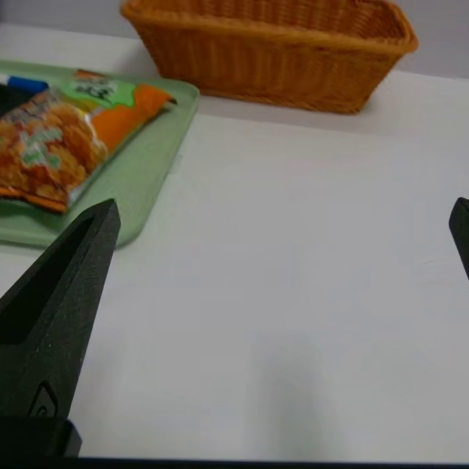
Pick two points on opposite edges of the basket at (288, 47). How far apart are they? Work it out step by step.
Actual span ≈ 25.3 cm
Edges: (135, 29), (398, 60)
Span in pixels = √((398 - 135)² + (60 - 29)²) = 265 px
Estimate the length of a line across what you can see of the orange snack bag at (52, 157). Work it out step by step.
Actual span ≈ 7.7 cm
Edges: (14, 110), (81, 192)
Span in pixels = √((81 - 14)² + (192 - 110)²) = 106 px
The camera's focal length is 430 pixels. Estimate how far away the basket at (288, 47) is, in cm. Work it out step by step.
Distance from the camera = focal length × actual span / span in pixels = 430 × 25.3 / 265 = 41.1 cm
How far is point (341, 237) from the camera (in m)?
0.317
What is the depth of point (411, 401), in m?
0.223
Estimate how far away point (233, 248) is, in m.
0.299
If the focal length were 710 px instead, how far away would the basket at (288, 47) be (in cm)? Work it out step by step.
Distance from the camera = focal length × actual span / span in pixels = 710 × 25.3 / 265 = 67.8 cm
